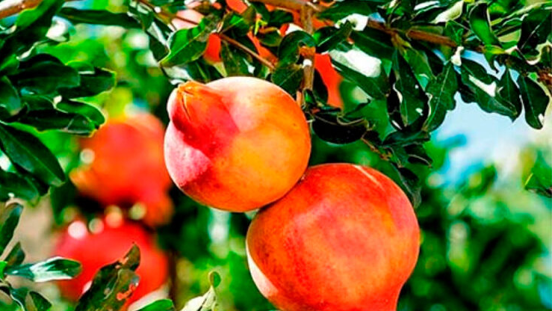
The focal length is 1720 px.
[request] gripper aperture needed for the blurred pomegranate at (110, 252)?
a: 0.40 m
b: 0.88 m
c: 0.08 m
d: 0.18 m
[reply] c
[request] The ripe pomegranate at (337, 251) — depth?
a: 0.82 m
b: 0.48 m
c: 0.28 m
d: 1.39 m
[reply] a
